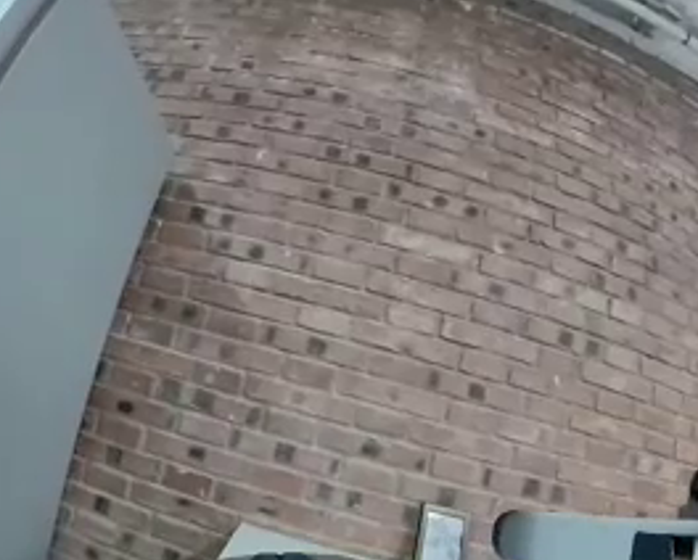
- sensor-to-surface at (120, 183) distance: 0.66 meters
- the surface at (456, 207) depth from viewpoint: 0.97 meters
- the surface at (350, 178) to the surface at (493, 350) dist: 0.51 meters
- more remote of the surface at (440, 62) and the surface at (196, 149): the surface at (440, 62)
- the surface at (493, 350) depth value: 0.88 meters
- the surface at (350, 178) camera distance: 0.97 meters
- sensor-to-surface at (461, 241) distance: 0.95 meters
